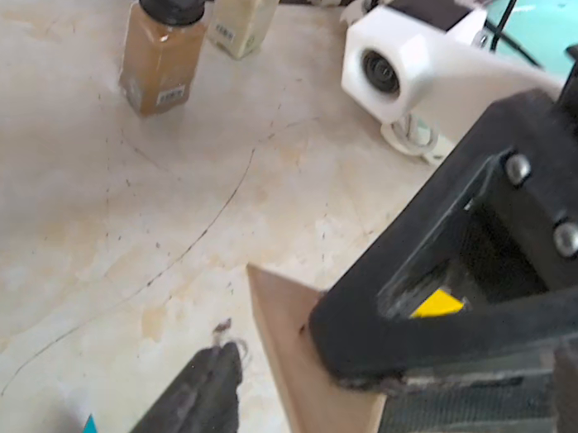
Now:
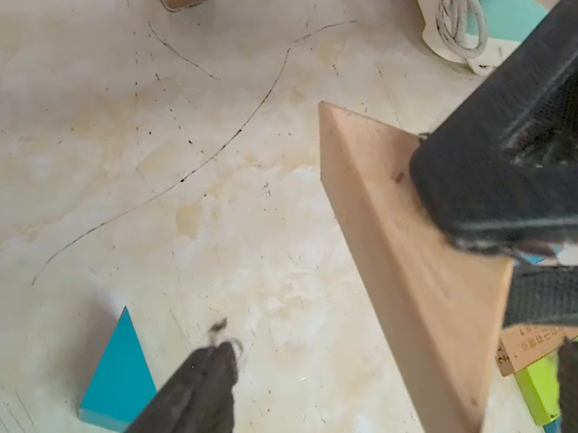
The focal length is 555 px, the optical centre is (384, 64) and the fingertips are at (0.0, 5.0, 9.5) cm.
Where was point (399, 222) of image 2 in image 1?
[300, 365]
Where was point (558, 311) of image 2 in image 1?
[437, 422]
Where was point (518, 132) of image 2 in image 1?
[395, 285]
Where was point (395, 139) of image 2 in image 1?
[302, 296]
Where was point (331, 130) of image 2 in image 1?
[256, 287]
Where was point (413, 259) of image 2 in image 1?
[308, 397]
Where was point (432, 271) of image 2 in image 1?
[321, 406]
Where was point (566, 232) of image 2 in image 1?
[419, 371]
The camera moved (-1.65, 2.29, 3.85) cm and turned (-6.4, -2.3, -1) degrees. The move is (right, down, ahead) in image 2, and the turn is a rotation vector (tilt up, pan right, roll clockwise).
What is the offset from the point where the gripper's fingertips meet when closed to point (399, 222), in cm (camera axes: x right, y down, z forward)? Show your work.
In image 1: (300, 365)
Lens distortion: small
With the camera's turn undone = (300, 365) rotated by (6.4, 2.3, 1) degrees = (322, 287)
Parallax in x = 322 − 399 = -77 px
Pixels from centre = 322 − 384 = -62 px
Depth = (focal length × move right − pixels from centre × move ahead) / parallax = (555 × (-1.65) − (-62) × 3.85) / (-77) = (-915.75 − (-238.7)) / (-77) = -677.05 / (-77) = 8.8 cm
Right of the camera ≈ 0.2 cm
Down from the camera ≈ 2.3 cm
From the fingertips = (right, down, depth) − fingertips = (0.2, 2.3, 8.8) − (0.0, 5.0, 9.5) = (0.2, -2.7, -0.7) cm
Is that point where the fingertips would close? no
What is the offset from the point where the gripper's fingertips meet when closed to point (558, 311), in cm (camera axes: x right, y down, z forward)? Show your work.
In image 1: (437, 422)
Lens distortion: small
With the camera's turn undone = (437, 422) rotated by (6.4, 2.3, 1) degrees = (450, 342)
Parallax in x = 450 − 558 = -108 px
Pixels from centre = 450 − 384 = 66 px
Depth = (focal length × move right − pixels from centre × move ahead) / parallax = (555 × (-1.65) − 66 × 3.85) / (-108) = (-915.75 − 254.1) / (-108) = -1169.85 / (-108) = 10.8 cm
Right of the camera ≈ 3.4 cm
Down from the camera ≈ 4.5 cm
From the fingertips = (right, down, depth) − fingertips = (3.4, 4.5, 10.8) − (0.0, 5.0, 9.5) = (3.4, -0.5, 1.3) cm
Is that point where the fingertips would close? maybe
